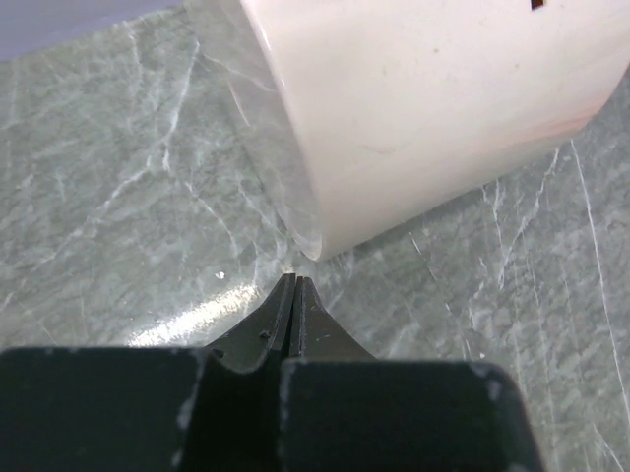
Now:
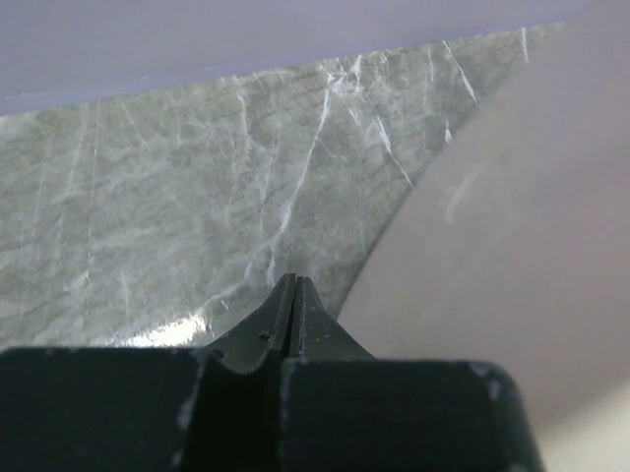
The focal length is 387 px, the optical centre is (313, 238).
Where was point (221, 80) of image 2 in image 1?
[115, 26]
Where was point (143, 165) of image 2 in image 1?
[63, 96]
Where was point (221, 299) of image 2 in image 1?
[131, 183]
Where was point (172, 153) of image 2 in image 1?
[84, 85]
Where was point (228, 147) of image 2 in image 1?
[125, 74]
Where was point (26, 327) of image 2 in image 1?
out of view
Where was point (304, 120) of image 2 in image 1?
[183, 46]
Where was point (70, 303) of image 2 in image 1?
[22, 196]
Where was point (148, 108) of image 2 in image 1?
[61, 55]
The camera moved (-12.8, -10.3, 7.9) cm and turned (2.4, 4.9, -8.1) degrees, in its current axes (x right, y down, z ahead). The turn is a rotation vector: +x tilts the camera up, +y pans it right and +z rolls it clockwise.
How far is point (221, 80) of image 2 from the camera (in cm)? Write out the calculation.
Same point in image 1: (115, 26)
Lens distortion: small
With the camera's turn undone = (115, 26) rotated by (-2.4, -4.9, 8.1) degrees = (109, 9)
Shift in x = 109 - 221 = -112 px
Pixels from centre = 109 - 313 = -204 px
Depth = (focal length · move right - pixels from centre · move ahead) / shift = (387 · (-12.8) - (-204) · 7.9) / (-112) = (-4953.6 - (-1611.6)) / (-112) = -3342 / (-112) = 29.8 cm
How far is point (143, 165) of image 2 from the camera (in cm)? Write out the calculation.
Same point in image 1: (63, 96)
Lens distortion: small
With the camera's turn undone = (63, 96) rotated by (-2.4, -4.9, 8.1) degrees = (41, 69)
Shift in x = 41 - 143 = -102 px
Pixels from centre = 41 - 313 = -272 px
Depth = (focal length · move right - pixels from centre · move ahead) / shift = (387 · (-12.8) - (-272) · 7.9) / (-102) = (-4953.6 - (-2148.8)) / (-102) = -2804.8 / (-102) = 27.5 cm
